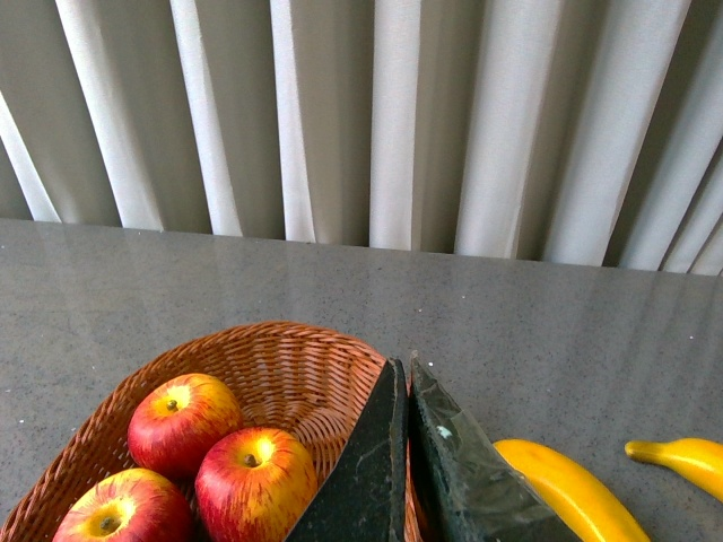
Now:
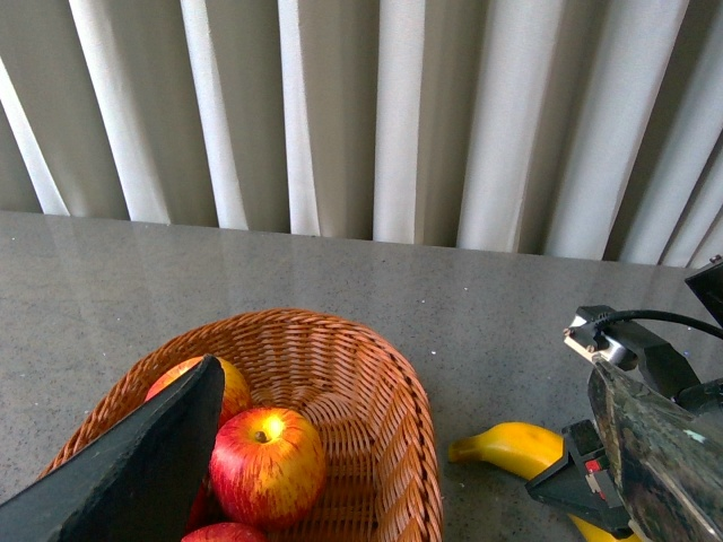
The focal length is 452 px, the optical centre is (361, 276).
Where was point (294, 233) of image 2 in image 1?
[289, 239]
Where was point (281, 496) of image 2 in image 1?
[271, 524]
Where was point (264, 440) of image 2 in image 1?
[254, 465]
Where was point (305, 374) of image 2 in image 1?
[299, 388]
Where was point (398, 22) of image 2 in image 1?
[393, 25]
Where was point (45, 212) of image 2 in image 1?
[36, 219]
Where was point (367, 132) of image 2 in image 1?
[363, 137]
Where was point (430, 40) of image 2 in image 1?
[426, 43]
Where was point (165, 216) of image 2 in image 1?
[158, 222]
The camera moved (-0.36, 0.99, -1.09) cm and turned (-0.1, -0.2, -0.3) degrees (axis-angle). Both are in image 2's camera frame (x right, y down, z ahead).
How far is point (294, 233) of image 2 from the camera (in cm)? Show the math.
Same point in image 1: (289, 239)
Lens distortion: small
With the camera's turn undone = (289, 239) rotated by (0.1, 0.2, 0.3) degrees = (291, 238)
Parallax in y = 238 − 233 = 5 px, too small to triangulate
Depth by eye ≈ 71.1 cm
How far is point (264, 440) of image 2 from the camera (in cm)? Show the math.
Same point in image 1: (254, 465)
Lens distortion: small
With the camera's turn undone = (254, 465) rotated by (0.1, 0.2, 0.3) degrees = (255, 463)
Parallax in y = 463 − 440 = 23 px
Pixels from centre = 463 − 276 = 187 px
Depth = (focal length × move down − pixels from centre × move ahead) ÷ parallax = (452 × 0.99 − 187 × (-1.09)) ÷ 23 = (447.48 − (-203.83)) ÷ 23 = 651.31 ÷ 23 = 28.3 cm
